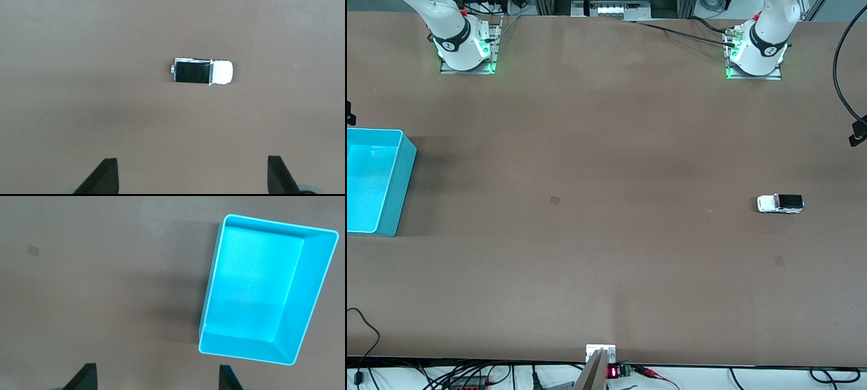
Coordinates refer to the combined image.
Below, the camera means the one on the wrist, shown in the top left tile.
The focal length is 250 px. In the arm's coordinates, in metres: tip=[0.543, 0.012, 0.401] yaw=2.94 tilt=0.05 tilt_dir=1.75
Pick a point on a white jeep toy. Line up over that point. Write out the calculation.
White jeep toy: pixel (202, 71)
Spot straight below the gripper: (202, 72)
Error right in the image ~ 0.000 m
Error up in the image ~ 0.003 m
Image right, in the arm's axes = (cos(yaw), sin(yaw)) = (cos(2.94), sin(2.94)) = (-0.980, 0.200)
Image up, in the arm's axes = (-sin(yaw), cos(yaw)) = (-0.200, -0.980)
Move = error right * image right + error up * image up = 0.000 * (-0.980, 0.200) + 0.003 * (-0.200, -0.980) = (-0.001, -0.003) m
New position = tip + move = (0.543, 0.012) + (-0.001, -0.003) = (0.542, 0.009) m
Distance to move = sqrt((-0.001)**2 + (-0.003)**2) = 0.003 m
Lined up before moving (within 0.02 m)? 0.003 < 0.02, so yes
